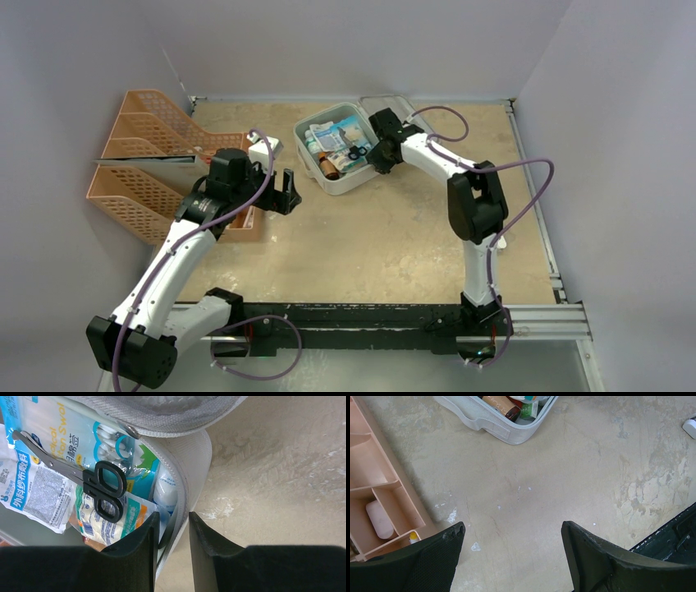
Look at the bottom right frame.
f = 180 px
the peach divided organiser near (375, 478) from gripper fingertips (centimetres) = 26.2
